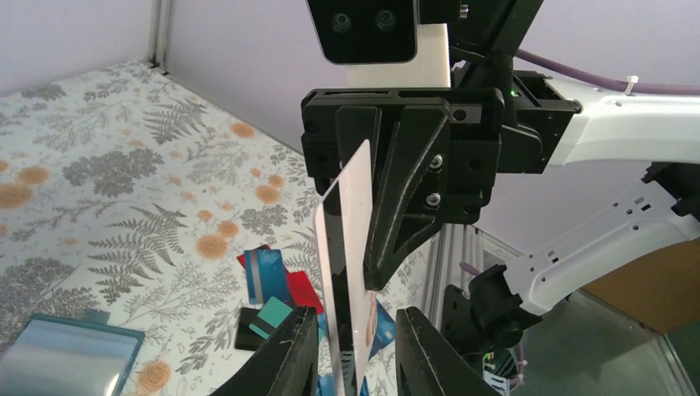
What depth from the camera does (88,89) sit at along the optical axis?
0.60m

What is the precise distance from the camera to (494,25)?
0.708ft

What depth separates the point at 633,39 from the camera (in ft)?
1.75

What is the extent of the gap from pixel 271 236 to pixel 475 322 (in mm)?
326

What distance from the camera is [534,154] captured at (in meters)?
0.25

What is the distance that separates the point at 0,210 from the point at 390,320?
19.99 inches

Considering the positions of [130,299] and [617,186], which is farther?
[617,186]

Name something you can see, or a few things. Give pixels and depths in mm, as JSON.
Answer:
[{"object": "card", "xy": [351, 247], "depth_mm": 104}]

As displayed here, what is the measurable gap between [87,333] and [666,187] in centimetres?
59.9

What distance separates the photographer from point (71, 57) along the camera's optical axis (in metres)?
0.60

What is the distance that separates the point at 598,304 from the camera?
794 mm

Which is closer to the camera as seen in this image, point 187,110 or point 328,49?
point 328,49

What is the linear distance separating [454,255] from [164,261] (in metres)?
0.51

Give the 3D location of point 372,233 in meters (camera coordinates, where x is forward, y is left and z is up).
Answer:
(0.126, -0.007, -0.013)

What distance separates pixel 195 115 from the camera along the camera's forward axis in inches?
26.58

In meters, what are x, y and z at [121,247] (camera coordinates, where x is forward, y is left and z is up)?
(0.439, 0.285, -0.063)

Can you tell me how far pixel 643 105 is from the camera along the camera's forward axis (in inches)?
10.43

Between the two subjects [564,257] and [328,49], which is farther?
[564,257]
